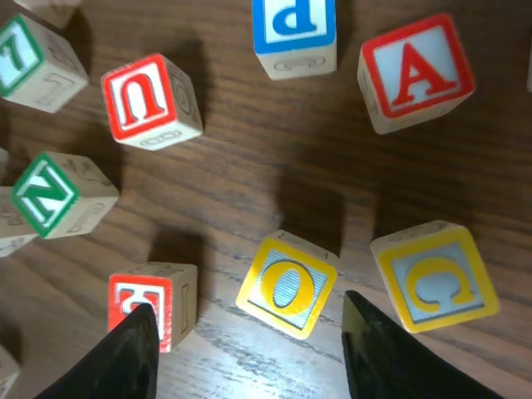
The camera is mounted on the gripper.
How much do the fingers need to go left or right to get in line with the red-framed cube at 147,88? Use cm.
left 3.8 cm
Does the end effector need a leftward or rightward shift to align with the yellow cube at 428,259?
right
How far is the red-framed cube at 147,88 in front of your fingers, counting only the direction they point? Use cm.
8.0 cm
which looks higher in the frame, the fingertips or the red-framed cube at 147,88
the red-framed cube at 147,88
